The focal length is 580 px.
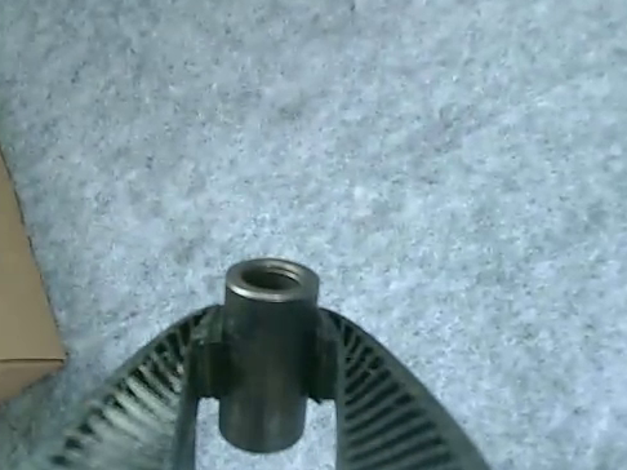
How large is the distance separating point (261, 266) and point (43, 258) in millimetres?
136

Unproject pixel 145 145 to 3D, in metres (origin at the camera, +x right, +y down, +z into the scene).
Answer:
(-0.063, -0.033, 0.215)

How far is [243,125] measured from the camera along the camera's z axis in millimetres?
203

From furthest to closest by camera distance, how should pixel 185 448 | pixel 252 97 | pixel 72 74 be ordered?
pixel 72 74 > pixel 252 97 > pixel 185 448

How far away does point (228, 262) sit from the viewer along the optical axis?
0.641ft

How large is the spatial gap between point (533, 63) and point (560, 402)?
0.098 m

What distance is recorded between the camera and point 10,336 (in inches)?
7.41

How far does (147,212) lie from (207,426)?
7.7 centimetres

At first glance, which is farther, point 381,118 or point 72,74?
point 72,74

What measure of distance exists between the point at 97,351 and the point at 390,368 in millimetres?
135

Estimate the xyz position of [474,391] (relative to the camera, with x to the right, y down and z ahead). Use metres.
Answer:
(0.045, 0.043, 0.165)

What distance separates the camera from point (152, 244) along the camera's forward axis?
0.206 metres

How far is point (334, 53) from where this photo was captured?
19.8 cm

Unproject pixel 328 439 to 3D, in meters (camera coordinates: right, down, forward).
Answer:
(0.004, 0.060, 0.175)

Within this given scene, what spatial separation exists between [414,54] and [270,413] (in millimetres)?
126

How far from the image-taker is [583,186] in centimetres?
16.6

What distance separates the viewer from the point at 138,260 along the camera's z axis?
206mm

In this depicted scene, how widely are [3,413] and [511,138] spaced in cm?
19.9

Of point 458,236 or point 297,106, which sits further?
point 297,106

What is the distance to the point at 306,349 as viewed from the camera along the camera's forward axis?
115 mm

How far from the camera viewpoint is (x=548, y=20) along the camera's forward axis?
178 millimetres

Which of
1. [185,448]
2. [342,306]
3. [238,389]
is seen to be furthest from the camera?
[342,306]

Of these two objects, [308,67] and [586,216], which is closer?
[586,216]
